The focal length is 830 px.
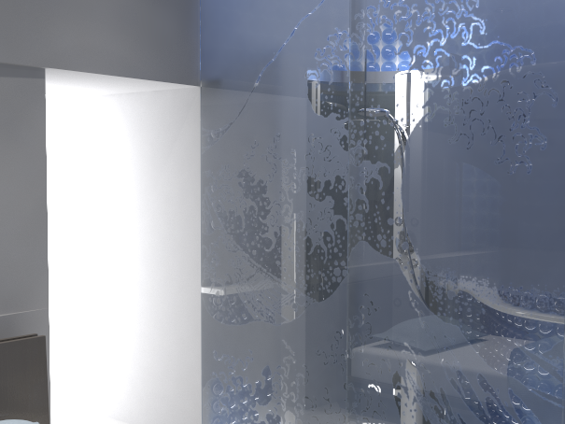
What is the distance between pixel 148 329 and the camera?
4.91m

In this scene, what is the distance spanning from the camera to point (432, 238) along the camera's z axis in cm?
357

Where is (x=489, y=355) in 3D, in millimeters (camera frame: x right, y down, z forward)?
(863, 597, 3403)

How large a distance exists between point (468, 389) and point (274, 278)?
1189mm

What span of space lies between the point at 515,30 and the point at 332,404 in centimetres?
193

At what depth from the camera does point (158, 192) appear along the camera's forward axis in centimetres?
481

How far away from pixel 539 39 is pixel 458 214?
30.6 inches

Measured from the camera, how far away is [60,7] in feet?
12.6

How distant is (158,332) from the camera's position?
4857mm

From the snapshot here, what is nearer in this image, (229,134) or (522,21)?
(522,21)

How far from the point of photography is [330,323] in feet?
13.1

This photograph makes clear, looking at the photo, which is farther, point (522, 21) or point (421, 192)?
point (421, 192)

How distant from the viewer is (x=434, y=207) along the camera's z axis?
356 centimetres

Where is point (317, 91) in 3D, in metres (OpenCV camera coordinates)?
(0.17, -0.58, 3.99)

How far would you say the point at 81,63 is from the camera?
3948 millimetres

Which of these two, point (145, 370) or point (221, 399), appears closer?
point (221, 399)

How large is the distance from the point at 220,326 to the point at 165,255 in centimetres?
59

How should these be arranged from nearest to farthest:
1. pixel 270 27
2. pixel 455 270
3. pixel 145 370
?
1. pixel 455 270
2. pixel 270 27
3. pixel 145 370

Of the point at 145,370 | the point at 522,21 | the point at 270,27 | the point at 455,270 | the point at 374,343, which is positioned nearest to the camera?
the point at 522,21

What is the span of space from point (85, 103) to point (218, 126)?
1.21 metres

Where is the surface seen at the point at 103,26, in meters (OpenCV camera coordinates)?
(-0.86, -0.89, 4.04)

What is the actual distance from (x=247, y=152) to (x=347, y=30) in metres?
0.85

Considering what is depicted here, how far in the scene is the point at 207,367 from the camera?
4.56m
